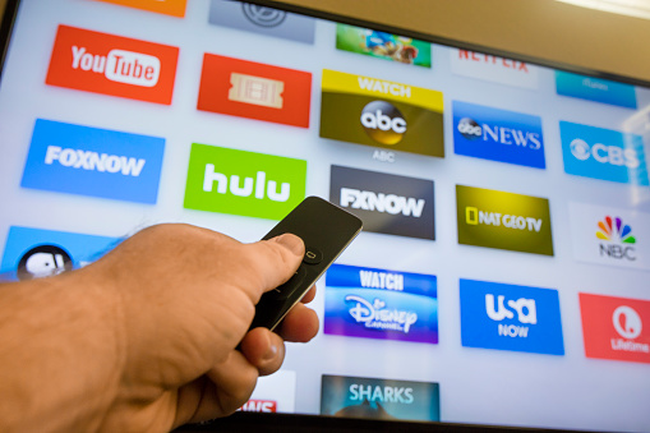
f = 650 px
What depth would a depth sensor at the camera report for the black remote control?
It's roughly 39.7 cm from the lens.
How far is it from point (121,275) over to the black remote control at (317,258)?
I get 12.1 cm.
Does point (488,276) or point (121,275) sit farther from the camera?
Point (488,276), by depth.
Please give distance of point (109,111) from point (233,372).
My estimate is 26.7 cm.
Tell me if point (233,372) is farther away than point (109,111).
no
